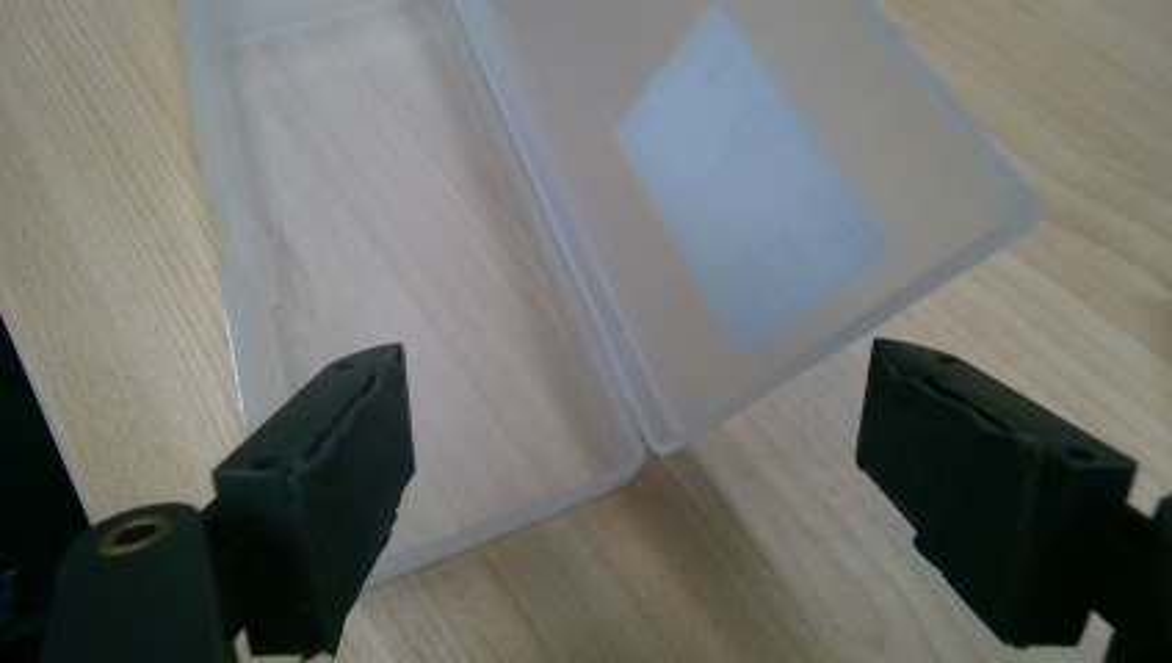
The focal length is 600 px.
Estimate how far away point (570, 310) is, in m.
0.147
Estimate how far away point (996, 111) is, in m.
0.173
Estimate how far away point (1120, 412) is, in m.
0.137
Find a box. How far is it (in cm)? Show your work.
Location: (612, 197)
Edge pixels: (226, 298), (1006, 169)
Size in pixels = √((1006 - 226)² + (298 - 169)²) = 791 px
True size ≈ 21.0 cm
Depth = focal length × true size / size in pixels = 600 × 21.0 / 791 = 15.9 cm
